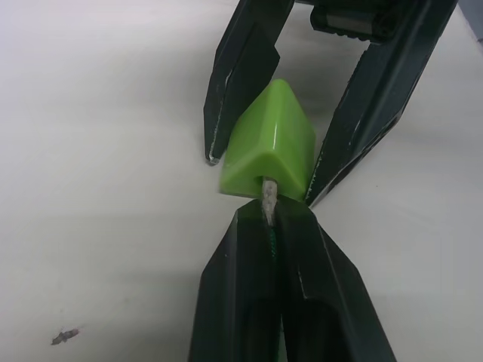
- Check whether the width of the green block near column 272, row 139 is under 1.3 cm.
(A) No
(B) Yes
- (A) No
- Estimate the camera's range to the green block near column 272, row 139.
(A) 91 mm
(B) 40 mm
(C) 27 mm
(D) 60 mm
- (A) 91 mm
